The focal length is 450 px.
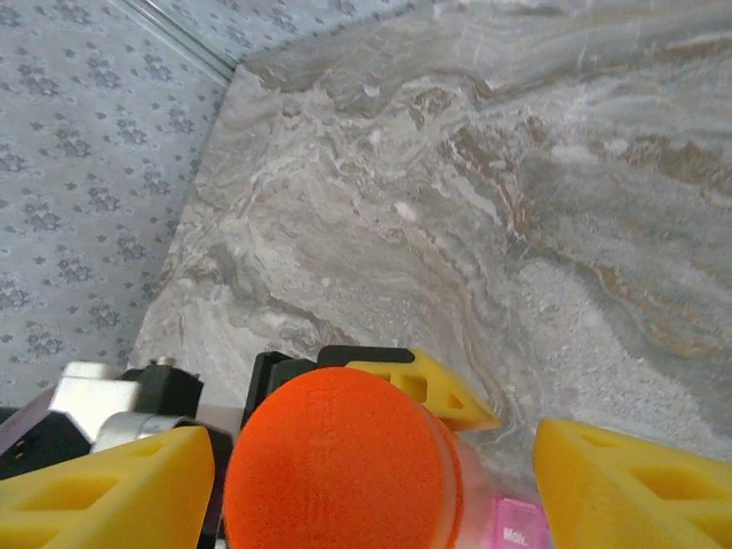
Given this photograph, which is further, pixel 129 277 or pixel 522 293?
pixel 129 277

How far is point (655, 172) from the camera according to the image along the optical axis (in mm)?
316

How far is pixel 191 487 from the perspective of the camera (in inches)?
3.33

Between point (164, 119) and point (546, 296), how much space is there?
68.4 centimetres

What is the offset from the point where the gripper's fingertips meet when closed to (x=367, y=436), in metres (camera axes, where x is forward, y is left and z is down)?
(0.001, 0.001, -0.001)

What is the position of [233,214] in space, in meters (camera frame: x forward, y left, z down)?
(0.626, 0.187, -0.085)

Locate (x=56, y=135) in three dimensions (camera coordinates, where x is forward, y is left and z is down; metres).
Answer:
(0.632, 0.444, -0.199)

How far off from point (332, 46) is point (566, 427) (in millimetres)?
629

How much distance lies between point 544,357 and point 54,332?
687 millimetres

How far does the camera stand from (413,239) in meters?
0.427

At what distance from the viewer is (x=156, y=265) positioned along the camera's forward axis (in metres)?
0.764

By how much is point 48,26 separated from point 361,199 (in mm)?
520

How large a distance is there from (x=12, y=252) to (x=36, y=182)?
0.102 metres

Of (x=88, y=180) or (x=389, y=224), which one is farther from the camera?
(x=88, y=180)

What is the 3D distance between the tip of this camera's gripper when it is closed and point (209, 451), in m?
0.035

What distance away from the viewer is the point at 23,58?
1.947 ft

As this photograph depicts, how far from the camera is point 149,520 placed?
0.069 m

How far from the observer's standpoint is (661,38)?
0.342 meters

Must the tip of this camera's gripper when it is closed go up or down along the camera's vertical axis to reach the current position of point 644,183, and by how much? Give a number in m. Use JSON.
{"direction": "up", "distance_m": 0.101}

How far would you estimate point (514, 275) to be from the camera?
35.7 centimetres

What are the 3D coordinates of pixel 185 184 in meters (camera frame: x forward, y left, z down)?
(0.786, 0.321, -0.160)

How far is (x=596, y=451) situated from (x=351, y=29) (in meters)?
0.632

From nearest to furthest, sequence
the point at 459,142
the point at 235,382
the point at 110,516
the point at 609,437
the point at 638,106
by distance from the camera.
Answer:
the point at 110,516 → the point at 609,437 → the point at 638,106 → the point at 459,142 → the point at 235,382

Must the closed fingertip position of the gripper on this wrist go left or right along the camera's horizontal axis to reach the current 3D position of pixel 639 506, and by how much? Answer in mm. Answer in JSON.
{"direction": "right", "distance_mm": 36}

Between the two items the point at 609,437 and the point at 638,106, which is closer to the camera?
the point at 609,437

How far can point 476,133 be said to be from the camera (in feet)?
1.377

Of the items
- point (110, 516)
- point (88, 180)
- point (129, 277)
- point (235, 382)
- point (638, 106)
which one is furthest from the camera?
point (129, 277)
